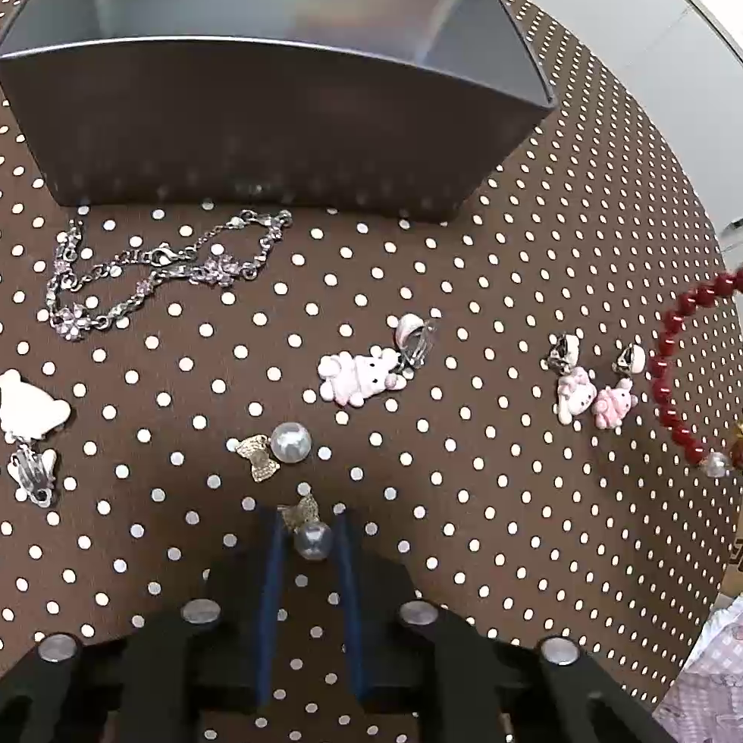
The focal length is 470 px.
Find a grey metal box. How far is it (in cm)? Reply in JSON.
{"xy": [271, 108], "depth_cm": 9.5}
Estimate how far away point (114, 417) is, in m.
0.119
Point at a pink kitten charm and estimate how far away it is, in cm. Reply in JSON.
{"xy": [358, 377], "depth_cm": 13.2}
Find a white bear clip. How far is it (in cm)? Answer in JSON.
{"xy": [32, 408], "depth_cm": 11.3}
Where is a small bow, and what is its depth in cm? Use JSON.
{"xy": [312, 538], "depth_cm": 12.6}
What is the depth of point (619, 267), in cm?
16.6
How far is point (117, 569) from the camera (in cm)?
11.4
